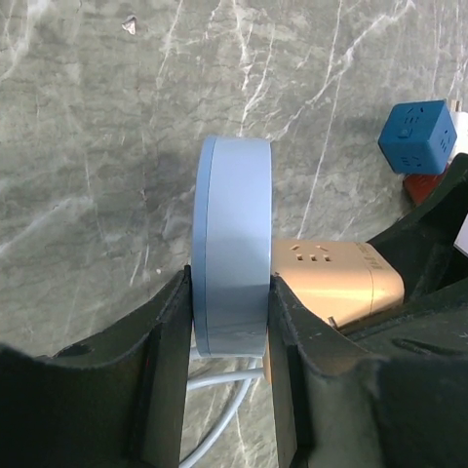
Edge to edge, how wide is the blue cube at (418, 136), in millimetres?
Somewhere near 89 millimetres.
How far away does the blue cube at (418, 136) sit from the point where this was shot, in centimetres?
Roughly 40.8 centimetres.
